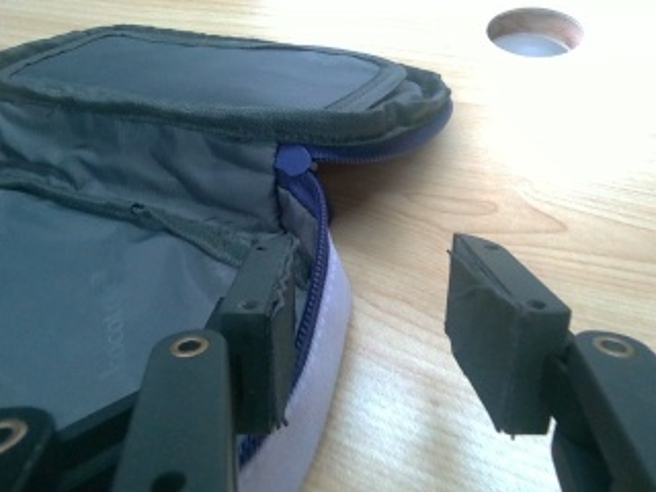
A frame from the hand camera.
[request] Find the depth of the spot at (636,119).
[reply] 19.2 centimetres
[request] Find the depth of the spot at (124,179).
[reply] 18.9 centimetres
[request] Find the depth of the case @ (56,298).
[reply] 16.4 centimetres
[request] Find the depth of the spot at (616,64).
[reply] 21.5 centimetres
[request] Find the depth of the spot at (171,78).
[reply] 19.0 centimetres
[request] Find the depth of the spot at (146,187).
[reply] 18.7 centimetres
